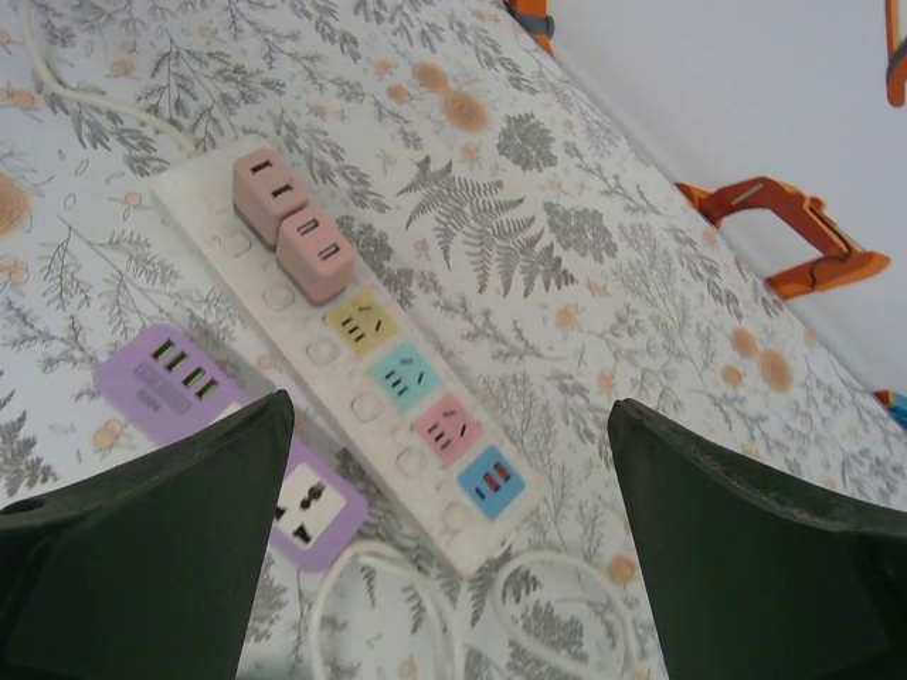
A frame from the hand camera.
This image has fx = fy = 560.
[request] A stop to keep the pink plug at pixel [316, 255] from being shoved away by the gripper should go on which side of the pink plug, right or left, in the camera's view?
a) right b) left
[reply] b
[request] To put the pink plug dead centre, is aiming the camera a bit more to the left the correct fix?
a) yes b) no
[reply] a
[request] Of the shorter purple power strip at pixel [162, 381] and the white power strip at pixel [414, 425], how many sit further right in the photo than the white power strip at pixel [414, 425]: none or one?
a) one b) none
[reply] b
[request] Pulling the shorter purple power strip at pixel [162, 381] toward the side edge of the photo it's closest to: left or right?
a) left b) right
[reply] a
